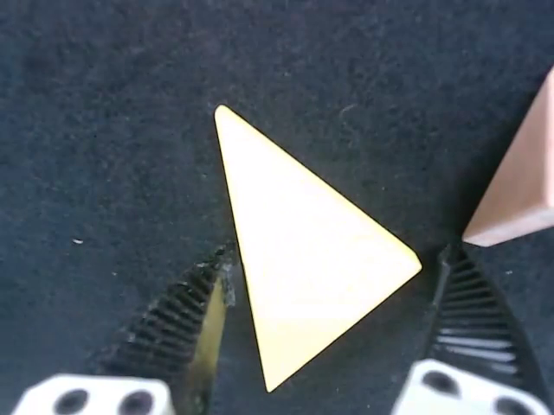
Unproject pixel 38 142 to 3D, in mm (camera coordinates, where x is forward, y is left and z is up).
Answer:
(101, 60, 15)

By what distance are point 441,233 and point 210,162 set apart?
6.9cm

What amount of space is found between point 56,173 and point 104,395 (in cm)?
6.0

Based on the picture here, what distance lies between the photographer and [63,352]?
0.449 feet

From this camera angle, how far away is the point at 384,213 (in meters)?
0.111

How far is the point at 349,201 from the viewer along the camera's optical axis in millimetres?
106

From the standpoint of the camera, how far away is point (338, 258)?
10.7cm

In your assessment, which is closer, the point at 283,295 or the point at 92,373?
the point at 92,373

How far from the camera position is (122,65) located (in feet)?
0.303

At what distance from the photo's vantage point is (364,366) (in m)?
0.141

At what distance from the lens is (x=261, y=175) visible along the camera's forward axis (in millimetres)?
101

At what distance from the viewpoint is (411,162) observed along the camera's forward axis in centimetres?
10.4

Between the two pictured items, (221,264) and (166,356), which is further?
(221,264)

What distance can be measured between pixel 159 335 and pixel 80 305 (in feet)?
0.173

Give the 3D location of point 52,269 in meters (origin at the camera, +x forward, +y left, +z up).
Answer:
(0.121, 0.067, -0.021)

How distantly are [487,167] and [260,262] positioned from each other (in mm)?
66

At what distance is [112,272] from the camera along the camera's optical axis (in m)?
0.121

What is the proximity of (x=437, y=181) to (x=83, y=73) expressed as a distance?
0.094m

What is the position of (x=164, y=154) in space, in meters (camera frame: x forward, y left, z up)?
(0.103, 0.028, 0.012)

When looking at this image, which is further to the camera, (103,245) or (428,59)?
(103,245)

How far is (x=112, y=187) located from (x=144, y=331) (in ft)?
0.133
